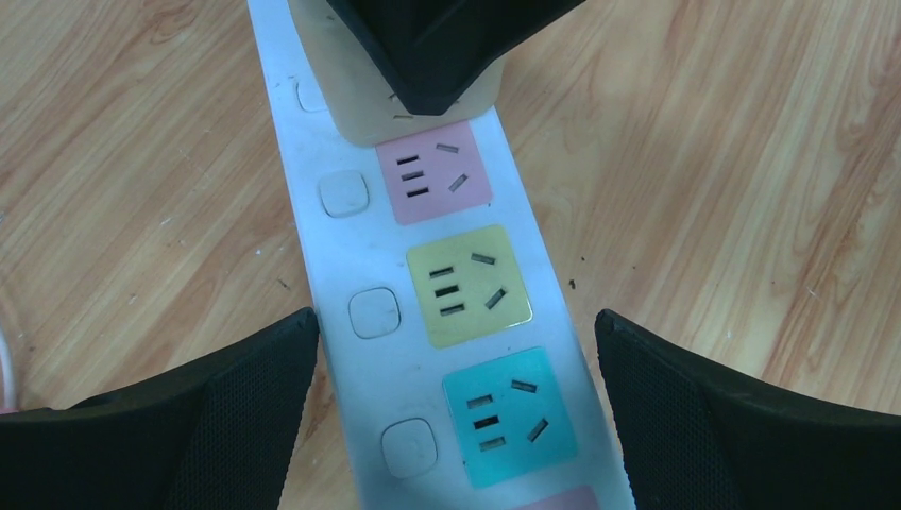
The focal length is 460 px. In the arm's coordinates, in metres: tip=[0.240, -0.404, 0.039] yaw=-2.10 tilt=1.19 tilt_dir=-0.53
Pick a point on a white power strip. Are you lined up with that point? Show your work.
White power strip: pixel (477, 432)
Where the gripper would land if lowered straight down: (456, 316)
Gap right in the picture ≈ 0.007 m
Gap up in the picture ≈ -0.035 m
Picture right, in the arm's axes = (cos(yaw), sin(yaw)) = (cos(-2.10), sin(-2.10)) = (-0.505, -0.863)
Picture up, in the arm's axes = (-sin(yaw), cos(yaw)) = (0.863, -0.505)
Move = gap right × picture right + gap up × picture up = 0.007 × (-0.505, -0.863) + (-0.035) × (0.863, -0.505) = (-0.034, 0.012) m
Goal = tip + move = (0.240, -0.404) + (-0.034, 0.012) = (0.206, -0.392) m
Length of the move = √((-0.034)² + 0.012²) = 0.036 m
Lined up (within 0.02 m)? 0.036 ≥ 0.02, so no
